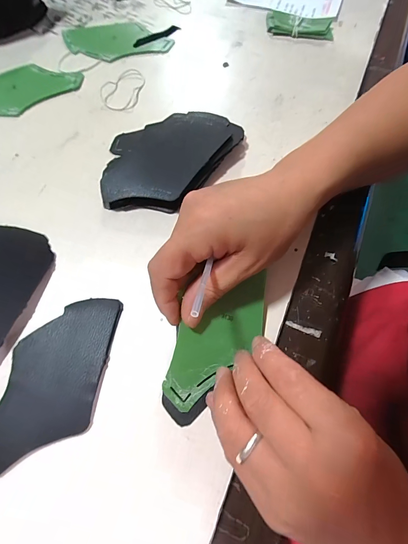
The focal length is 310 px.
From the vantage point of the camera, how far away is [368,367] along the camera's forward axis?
285 mm

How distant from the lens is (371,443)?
0.468 ft

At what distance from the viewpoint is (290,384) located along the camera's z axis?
167 millimetres

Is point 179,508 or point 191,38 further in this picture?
point 191,38

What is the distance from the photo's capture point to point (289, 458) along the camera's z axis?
150 mm

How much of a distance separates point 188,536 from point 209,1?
571mm

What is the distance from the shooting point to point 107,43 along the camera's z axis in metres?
0.37

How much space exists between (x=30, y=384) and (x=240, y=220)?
0.605 feet

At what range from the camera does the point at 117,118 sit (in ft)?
1.07

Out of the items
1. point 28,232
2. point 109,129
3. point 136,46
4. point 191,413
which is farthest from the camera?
point 136,46

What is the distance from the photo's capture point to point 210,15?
39.0cm

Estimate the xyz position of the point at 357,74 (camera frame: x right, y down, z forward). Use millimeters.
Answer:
(174, -225, 347)

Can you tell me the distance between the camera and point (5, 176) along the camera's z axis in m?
0.29

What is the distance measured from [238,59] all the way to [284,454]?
39.8 centimetres

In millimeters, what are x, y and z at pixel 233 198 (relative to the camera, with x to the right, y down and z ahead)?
(18, -45, 188)

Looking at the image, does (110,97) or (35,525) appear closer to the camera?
(35,525)

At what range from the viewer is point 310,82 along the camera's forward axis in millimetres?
334

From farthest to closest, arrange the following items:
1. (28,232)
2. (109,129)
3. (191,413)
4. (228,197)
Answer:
(109,129), (28,232), (191,413), (228,197)

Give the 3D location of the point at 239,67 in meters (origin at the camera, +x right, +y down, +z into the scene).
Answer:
(0.041, -0.238, 0.355)

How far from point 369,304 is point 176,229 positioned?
271 millimetres

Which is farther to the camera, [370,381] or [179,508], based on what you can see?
[370,381]

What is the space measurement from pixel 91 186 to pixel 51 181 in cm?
4.0

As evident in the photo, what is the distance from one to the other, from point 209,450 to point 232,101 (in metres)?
0.34
